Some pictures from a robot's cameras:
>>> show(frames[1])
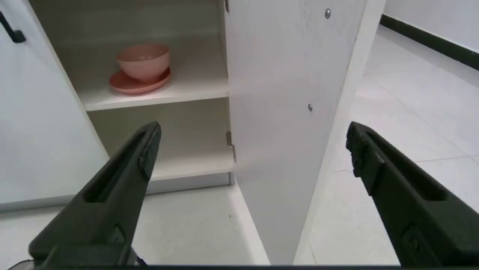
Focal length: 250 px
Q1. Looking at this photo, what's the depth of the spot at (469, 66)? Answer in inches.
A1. 60.6

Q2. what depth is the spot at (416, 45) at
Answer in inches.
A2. 70.2

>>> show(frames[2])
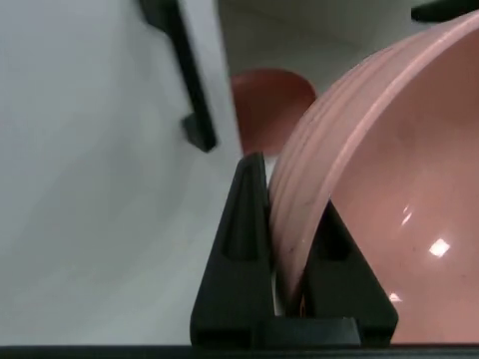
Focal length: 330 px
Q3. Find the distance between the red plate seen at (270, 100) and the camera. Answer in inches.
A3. 18.7

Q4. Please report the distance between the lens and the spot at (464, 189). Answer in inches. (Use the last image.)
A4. 6.5

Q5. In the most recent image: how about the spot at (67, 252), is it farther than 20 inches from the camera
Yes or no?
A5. No

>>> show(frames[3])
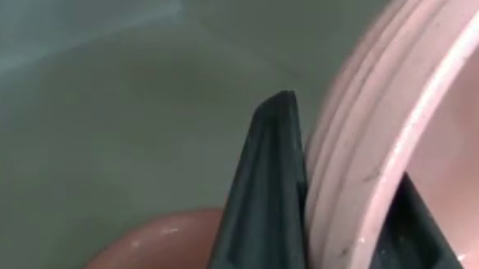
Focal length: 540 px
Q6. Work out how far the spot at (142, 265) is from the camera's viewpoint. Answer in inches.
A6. 13.8

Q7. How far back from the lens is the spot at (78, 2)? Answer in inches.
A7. 24.7

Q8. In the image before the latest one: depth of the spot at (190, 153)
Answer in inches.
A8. 8.5

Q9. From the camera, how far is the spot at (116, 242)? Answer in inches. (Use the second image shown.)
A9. 8.2

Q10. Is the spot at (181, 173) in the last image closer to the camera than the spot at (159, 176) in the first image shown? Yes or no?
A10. Yes

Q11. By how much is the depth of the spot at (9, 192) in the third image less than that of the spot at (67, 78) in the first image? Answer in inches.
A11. 4.7

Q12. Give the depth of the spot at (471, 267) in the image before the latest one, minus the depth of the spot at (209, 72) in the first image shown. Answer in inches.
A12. -21.5

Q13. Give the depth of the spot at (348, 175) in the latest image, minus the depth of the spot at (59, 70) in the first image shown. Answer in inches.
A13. -17.4

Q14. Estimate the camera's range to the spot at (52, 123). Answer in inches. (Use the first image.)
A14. 23.9

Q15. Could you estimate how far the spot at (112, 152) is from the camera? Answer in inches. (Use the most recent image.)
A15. 18.4

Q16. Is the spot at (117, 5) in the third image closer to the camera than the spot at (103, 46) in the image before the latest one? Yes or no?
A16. No

